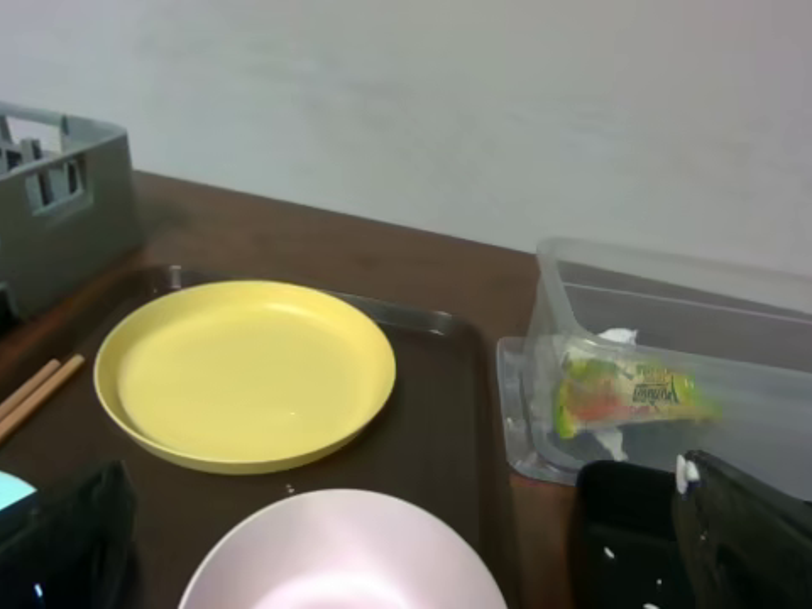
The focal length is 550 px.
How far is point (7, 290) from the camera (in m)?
0.37
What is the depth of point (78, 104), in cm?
63.7
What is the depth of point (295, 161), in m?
0.62
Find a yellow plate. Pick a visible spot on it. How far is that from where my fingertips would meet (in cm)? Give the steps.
Where the fingertips would meet: pixel (391, 503), depth ≈ 9.5 cm
Yellow plate: pixel (246, 366), depth ≈ 37.0 cm
Ahead = object depth - fingertip depth = 37.0 - 9.5 = 27.5 cm
Right of the fingertips ≈ -9.8 cm
Down from the fingertips ≈ 0.9 cm
Total distance = √(ahead² + right² + down²) = √(27.5² + (-9.8)² + 0.9²) = 29.2 cm
